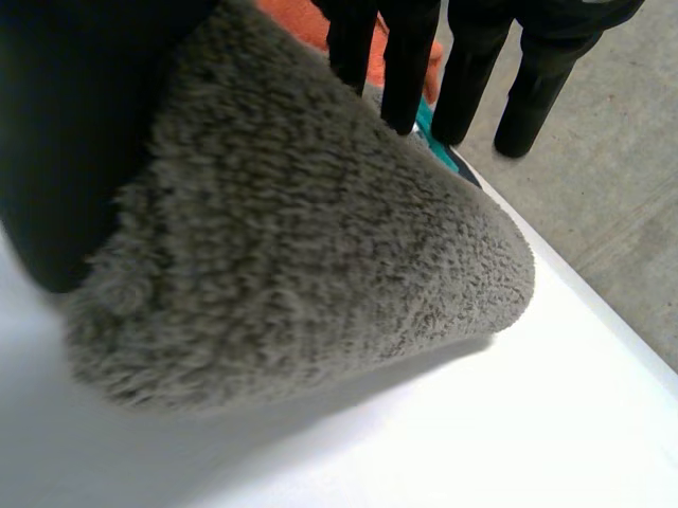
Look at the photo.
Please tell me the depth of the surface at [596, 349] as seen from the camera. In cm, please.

35.0cm

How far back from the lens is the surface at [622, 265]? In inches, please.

23.2in

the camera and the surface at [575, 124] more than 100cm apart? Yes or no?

no

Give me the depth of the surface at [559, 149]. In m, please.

0.660m

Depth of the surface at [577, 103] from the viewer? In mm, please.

648mm

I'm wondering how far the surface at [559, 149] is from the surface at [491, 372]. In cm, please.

57.9cm

